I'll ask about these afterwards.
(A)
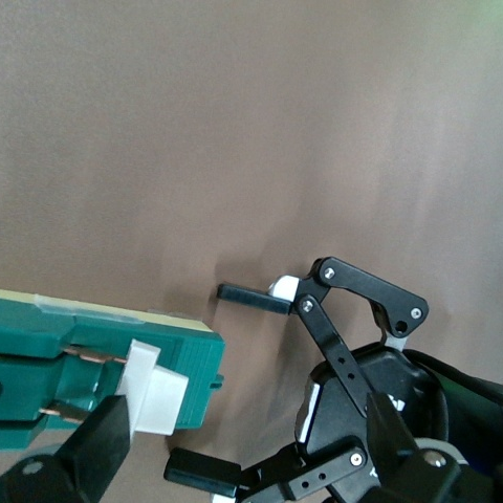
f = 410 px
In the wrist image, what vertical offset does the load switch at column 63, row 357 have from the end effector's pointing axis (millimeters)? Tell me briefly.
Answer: Approximately 26 millimeters up.
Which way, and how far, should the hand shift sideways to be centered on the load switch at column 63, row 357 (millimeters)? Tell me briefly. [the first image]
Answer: Close to 63 millimeters left.
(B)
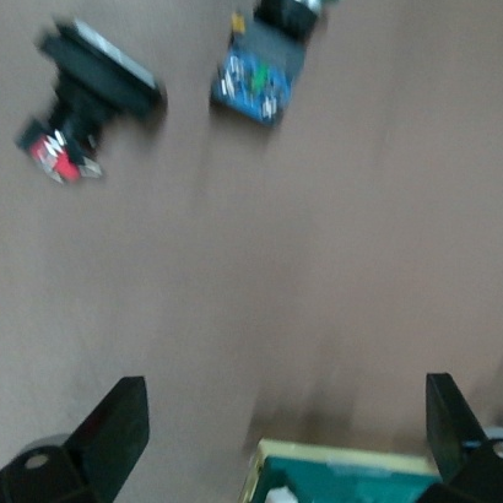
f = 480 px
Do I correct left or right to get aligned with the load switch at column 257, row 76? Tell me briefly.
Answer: left
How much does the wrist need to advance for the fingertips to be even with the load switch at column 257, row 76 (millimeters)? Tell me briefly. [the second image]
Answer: About 63 millimeters, forward only.
